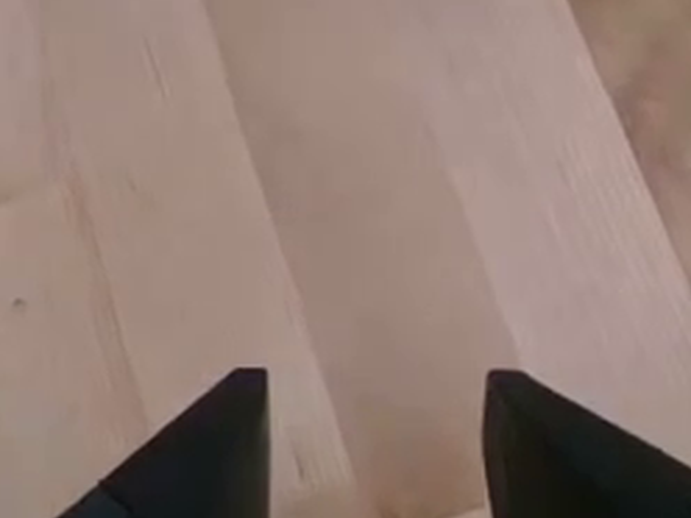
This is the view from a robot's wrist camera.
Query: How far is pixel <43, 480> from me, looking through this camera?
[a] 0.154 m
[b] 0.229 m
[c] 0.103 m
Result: b
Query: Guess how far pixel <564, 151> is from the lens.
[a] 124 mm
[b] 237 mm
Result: b
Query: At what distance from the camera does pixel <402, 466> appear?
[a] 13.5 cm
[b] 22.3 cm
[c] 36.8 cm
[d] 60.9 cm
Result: b
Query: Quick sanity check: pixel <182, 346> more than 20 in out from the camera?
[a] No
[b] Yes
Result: a
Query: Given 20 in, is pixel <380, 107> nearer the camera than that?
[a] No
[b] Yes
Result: b
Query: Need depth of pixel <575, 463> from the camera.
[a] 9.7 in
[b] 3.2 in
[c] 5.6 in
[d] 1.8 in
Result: b
